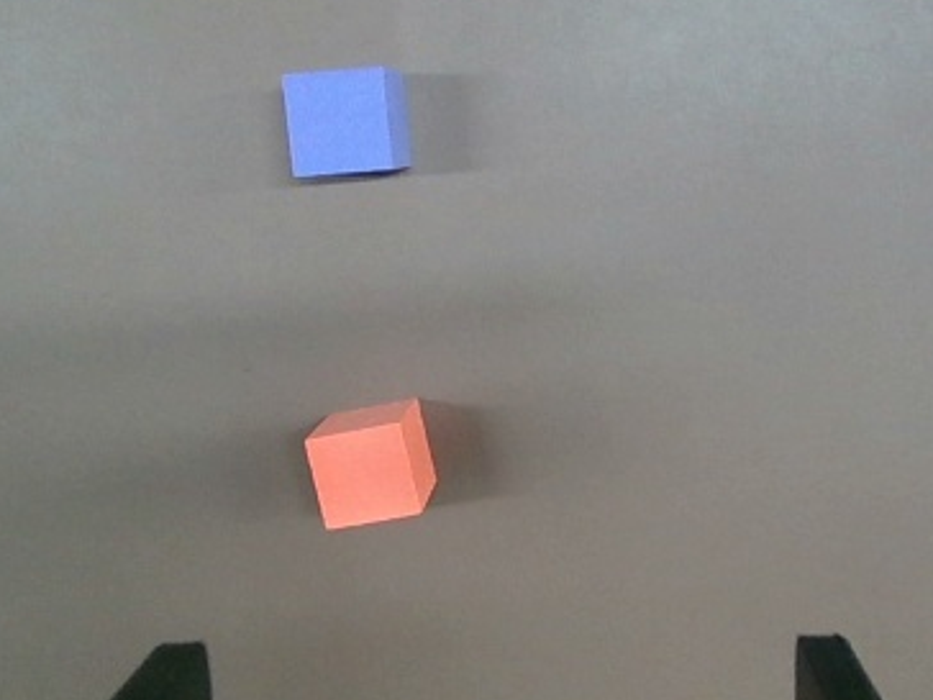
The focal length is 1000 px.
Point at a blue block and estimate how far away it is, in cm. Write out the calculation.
Pixel: (344, 116)
Endpoints: (289, 126), (406, 117)
Apparent span = sqrt((406 - 289)^2 + (126 - 117)^2) = 117 px
Actual span ≈ 6.9 cm
Depth = focal length * actual span / apparent span = 1000 * 6.9 / 117 = 59.0 cm
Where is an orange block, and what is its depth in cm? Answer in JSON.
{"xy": [367, 455], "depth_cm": 61.5}
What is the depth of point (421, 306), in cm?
66.2
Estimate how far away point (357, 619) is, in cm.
70.0
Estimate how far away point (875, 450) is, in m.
0.669
